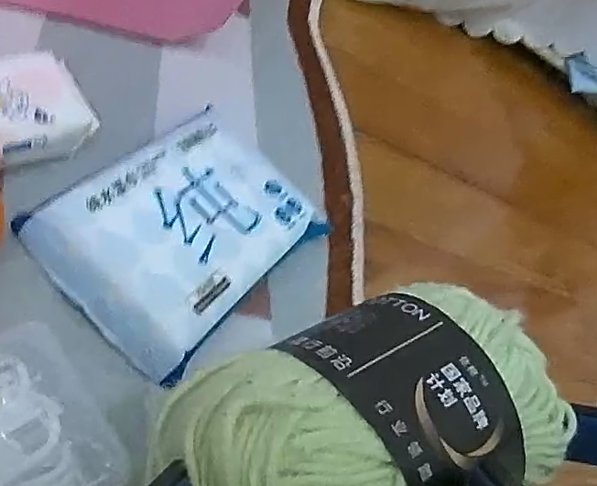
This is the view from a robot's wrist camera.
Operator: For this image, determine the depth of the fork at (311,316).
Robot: No fork visible.
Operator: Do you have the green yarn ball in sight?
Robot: Yes.
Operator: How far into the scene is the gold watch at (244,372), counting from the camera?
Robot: Not in this picture.
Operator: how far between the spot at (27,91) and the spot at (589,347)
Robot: 38.1 centimetres.
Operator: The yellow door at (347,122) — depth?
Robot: Can't see any yellow door.
